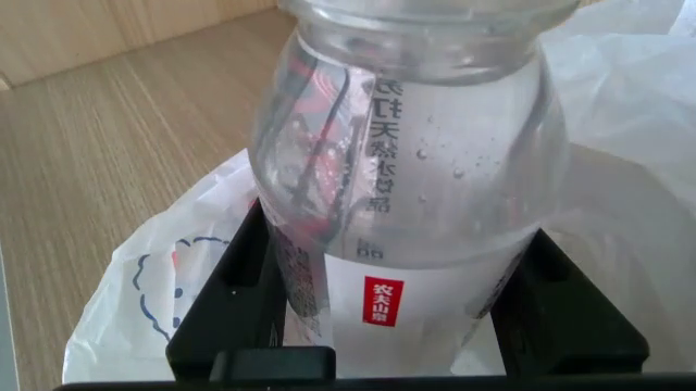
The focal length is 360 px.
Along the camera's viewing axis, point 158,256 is 0.16m out.
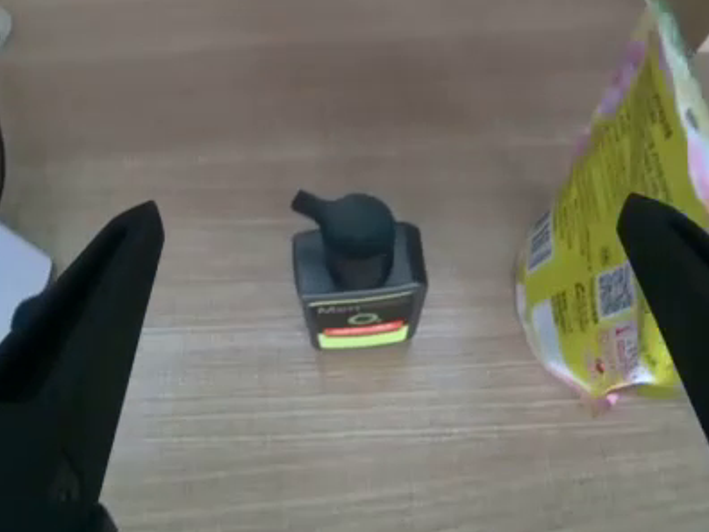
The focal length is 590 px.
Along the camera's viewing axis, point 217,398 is 0.37m out.
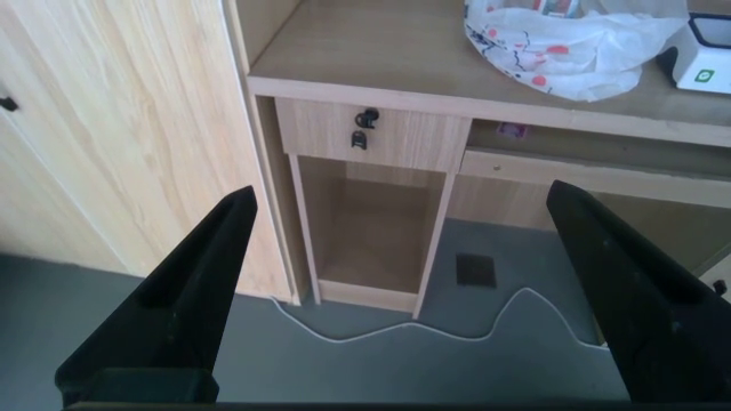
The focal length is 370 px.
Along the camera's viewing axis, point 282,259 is 0.84m out.
